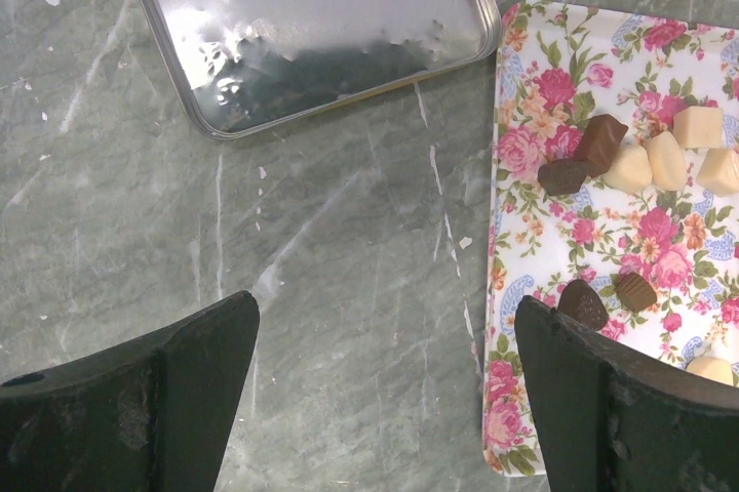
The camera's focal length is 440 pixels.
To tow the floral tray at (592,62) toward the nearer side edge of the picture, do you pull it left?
no
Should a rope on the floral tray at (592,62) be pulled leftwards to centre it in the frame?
yes
